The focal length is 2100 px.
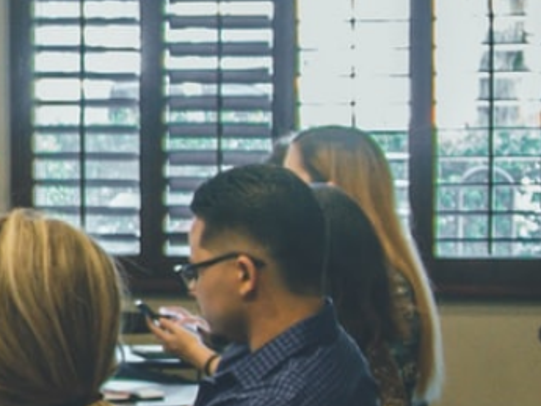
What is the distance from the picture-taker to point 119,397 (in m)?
4.50

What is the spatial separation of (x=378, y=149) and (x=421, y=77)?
3.49 feet

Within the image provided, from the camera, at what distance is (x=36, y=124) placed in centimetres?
614

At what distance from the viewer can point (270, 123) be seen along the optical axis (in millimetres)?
6112

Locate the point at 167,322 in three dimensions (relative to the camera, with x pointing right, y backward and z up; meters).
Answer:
(-0.23, -4.69, -0.26)

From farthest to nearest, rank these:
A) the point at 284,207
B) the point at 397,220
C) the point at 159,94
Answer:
the point at 159,94
the point at 397,220
the point at 284,207

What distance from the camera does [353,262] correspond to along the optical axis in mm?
3768

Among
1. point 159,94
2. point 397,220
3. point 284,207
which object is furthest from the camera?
point 159,94

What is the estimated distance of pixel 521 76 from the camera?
614cm

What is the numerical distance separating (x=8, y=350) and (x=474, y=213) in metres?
4.14

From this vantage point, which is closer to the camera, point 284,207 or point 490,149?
point 284,207

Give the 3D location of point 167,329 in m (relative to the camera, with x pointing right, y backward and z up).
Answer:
(-0.22, -4.61, -0.27)

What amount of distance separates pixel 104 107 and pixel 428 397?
2.15 meters

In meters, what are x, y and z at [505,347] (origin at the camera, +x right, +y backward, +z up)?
(0.64, -6.23, -0.41)

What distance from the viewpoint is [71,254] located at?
7.15 ft

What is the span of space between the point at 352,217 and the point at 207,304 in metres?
0.68

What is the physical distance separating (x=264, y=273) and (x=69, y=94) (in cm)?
314

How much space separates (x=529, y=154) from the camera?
619cm

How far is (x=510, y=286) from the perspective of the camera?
6211mm

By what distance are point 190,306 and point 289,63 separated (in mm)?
751

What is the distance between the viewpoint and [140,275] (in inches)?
242
